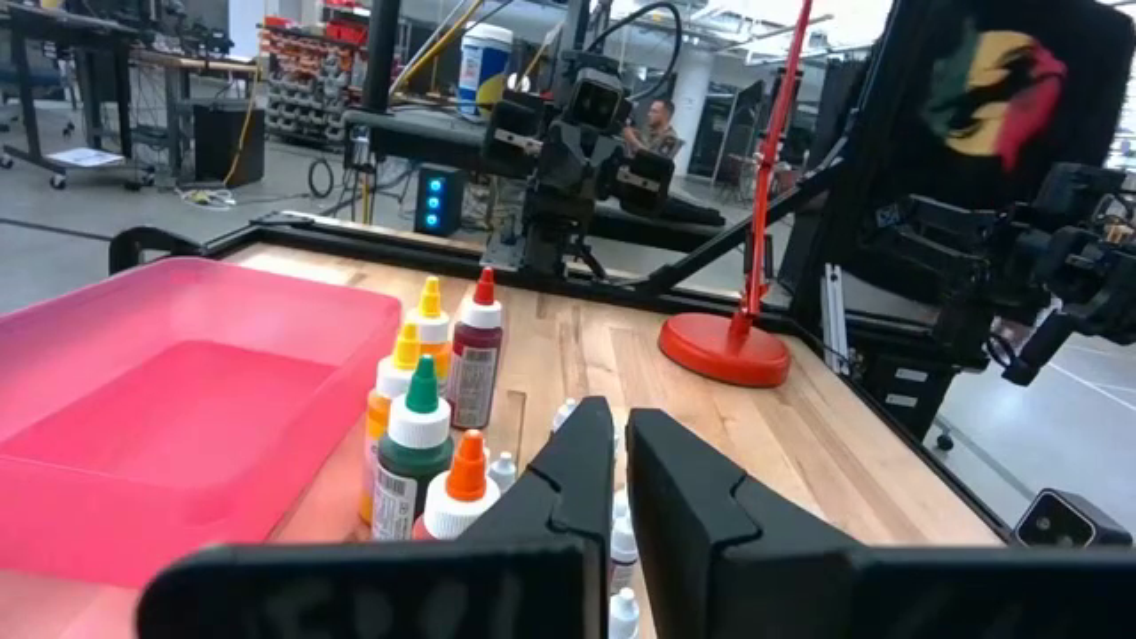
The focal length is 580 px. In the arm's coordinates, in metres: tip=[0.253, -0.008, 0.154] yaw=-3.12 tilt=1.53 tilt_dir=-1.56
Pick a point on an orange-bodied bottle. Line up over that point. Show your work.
Orange-bodied bottle: at (396, 366)
Spot straight below the gripper: below the image
Gap right in the image ≈ -0.084 m
Gap up in the image ≈ 0.168 m
Image right, in the arm's axes = (cos(yaw), sin(yaw)) = (cos(-3.12), sin(-3.12)) = (-1.000, -0.022)
Image up, in the arm's axes = (-sin(yaw), cos(yaw)) = (0.022, -1.000)
Move = gap right × image right + gap up × image up = -0.084 × (-1.000, -0.022) + 0.168 × (0.022, -1.000) = (0.088, -0.166) m
New position = tip + move = (0.253, -0.008) + (0.088, -0.166) = (0.341, -0.174) m
Length of the move = √(0.088² + (-0.166)²) = 0.188 m
Already lined up (within 0.02 m)? 0.188 ≥ 0.02, so no
